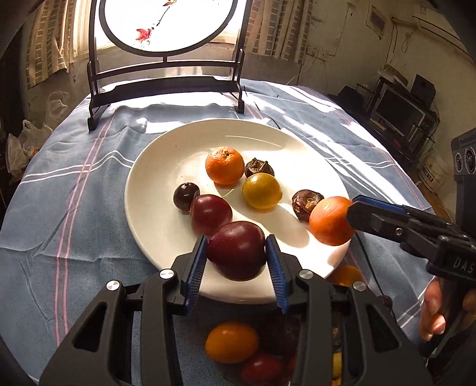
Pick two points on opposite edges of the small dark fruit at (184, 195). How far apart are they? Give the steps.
Real size ≈ 2.9 cm
Endpoints: (177, 208), (193, 182)
Size in pixels = √((193 − 177)² + (208 − 182)²) = 31 px
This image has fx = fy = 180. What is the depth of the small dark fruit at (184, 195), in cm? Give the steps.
Distance from the camera = focal length × real size / size in pixels = 180 × 2.9 / 31 = 16.8 cm
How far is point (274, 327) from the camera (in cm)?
11.0
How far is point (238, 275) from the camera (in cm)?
10.4
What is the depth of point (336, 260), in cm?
14.0
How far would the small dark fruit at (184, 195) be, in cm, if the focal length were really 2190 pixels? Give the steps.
Distance from the camera = focal length × real size / size in pixels = 2190 × 2.9 / 31 = 204.9 cm
